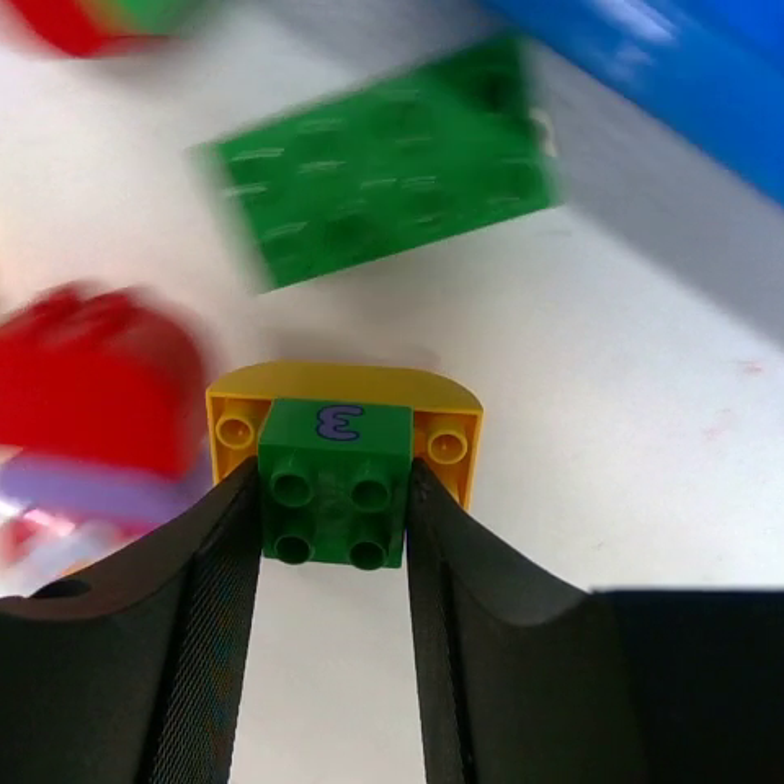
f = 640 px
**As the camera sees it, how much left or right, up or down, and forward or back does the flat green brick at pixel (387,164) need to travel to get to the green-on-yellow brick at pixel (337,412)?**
Left: 0.010m, then down: 0.046m, then forward: 0.022m

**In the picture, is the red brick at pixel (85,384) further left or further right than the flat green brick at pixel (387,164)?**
Left

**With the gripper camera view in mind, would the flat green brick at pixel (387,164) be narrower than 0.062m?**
Yes

